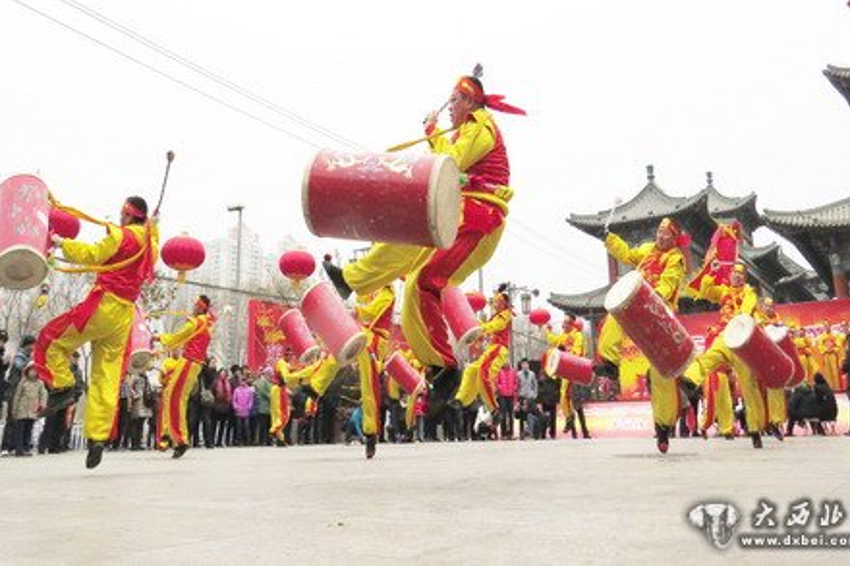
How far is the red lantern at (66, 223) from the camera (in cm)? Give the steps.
Edges: (48, 223), (81, 223)
Actual span ≈ 24.8 cm
Span in the image = 81 - 48 = 33 px
Focal length ≈ 780 px
Distance = focal length × actual span / span in the image = 780 × 24.8 / 33 = 586.2 cm
